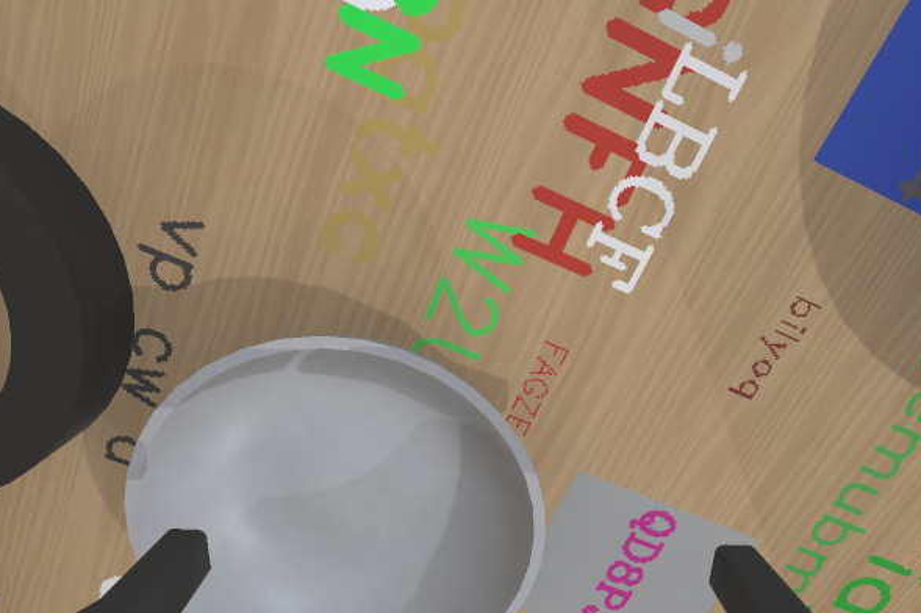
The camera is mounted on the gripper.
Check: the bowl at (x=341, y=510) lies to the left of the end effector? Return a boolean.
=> true
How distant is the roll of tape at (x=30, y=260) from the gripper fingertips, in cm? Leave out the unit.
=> 12.0
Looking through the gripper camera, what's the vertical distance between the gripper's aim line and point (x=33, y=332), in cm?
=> up 4.0
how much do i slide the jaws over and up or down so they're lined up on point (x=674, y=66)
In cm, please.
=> right 5.2 / up 10.1
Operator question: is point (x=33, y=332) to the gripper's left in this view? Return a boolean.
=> true
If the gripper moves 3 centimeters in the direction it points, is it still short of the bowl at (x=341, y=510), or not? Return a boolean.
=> true
